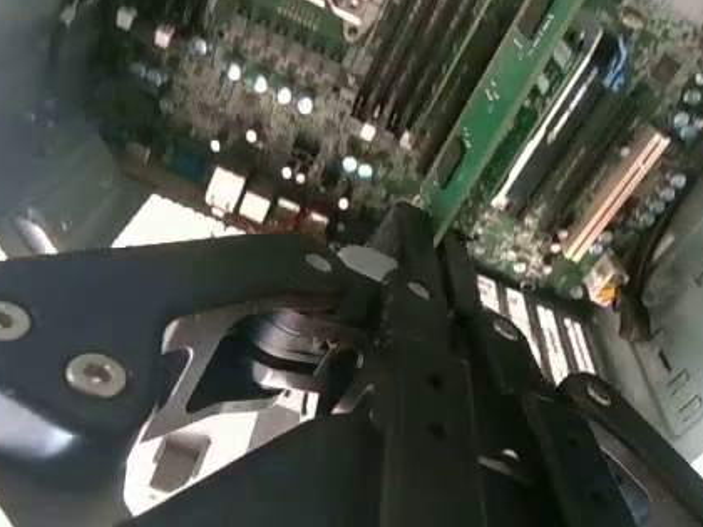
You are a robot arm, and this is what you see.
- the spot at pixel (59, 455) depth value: 70 millimetres
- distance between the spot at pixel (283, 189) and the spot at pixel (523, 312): 160 millimetres
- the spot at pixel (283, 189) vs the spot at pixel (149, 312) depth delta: 301 millimetres
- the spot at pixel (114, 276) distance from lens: 90 millimetres
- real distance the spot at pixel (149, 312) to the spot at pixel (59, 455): 23 millimetres
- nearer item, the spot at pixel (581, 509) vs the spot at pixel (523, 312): The spot at pixel (581, 509)
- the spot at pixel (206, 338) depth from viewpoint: 99 millimetres
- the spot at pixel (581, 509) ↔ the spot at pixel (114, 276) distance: 68 millimetres
